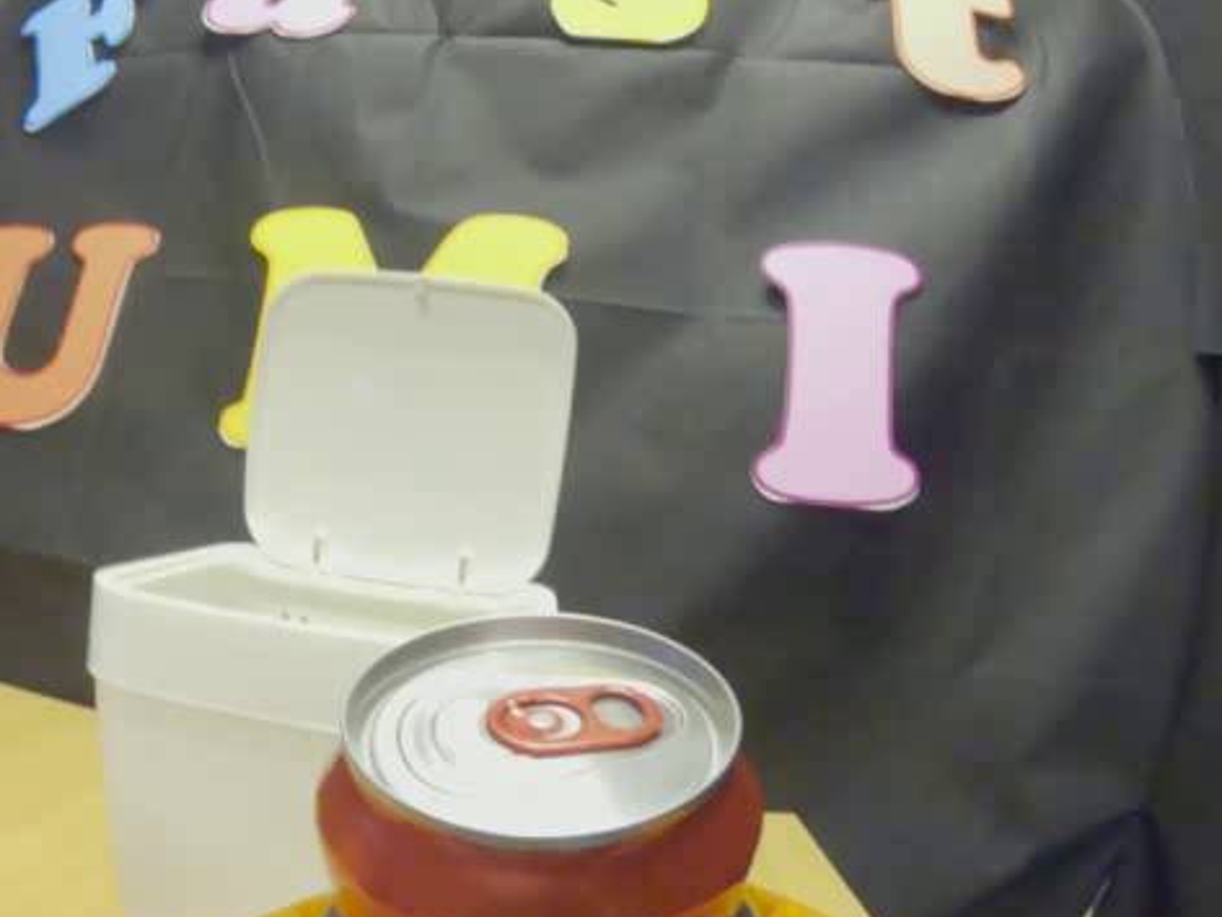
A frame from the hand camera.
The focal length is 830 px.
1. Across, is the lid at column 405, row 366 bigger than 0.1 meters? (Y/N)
Y
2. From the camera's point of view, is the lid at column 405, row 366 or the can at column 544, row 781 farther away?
the lid
